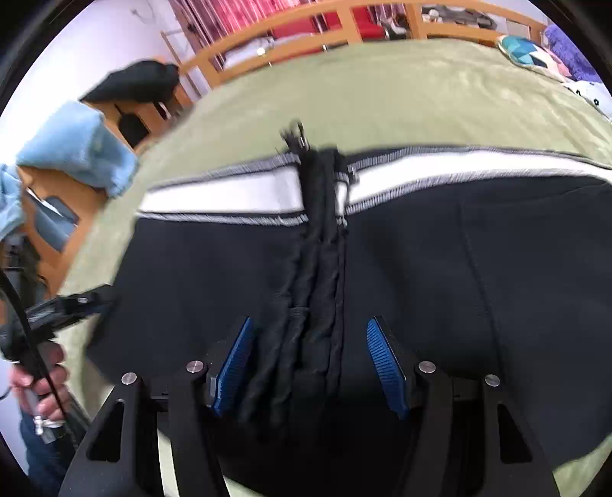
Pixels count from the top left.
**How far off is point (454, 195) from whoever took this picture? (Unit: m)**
0.126m

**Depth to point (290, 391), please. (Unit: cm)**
10.0cm

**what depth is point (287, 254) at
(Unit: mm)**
145mm

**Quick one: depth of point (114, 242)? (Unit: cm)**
36.4cm

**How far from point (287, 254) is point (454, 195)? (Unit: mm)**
113mm

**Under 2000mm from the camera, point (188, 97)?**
Yes

